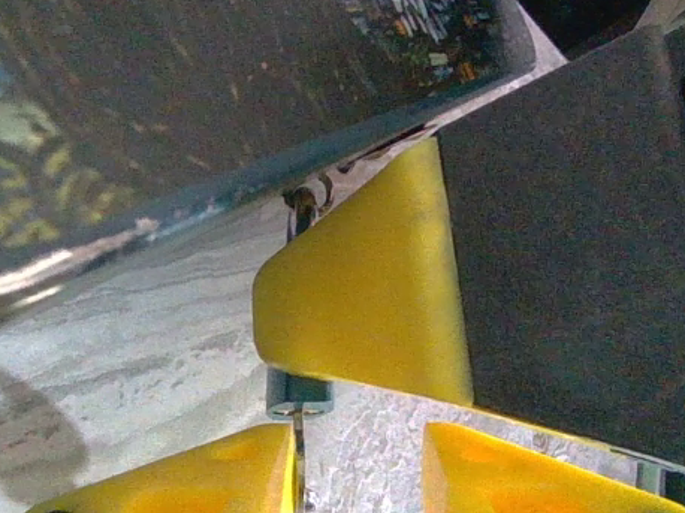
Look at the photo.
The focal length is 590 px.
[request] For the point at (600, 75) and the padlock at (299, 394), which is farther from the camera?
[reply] padlock at (299, 394)
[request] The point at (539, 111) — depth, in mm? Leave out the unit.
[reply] 79
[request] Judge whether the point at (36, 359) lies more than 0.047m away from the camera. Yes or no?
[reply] Yes
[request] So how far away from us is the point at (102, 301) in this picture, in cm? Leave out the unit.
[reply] 12.0
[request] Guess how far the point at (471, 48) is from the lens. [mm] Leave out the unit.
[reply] 111
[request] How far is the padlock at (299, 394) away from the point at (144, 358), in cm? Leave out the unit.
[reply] 3.8
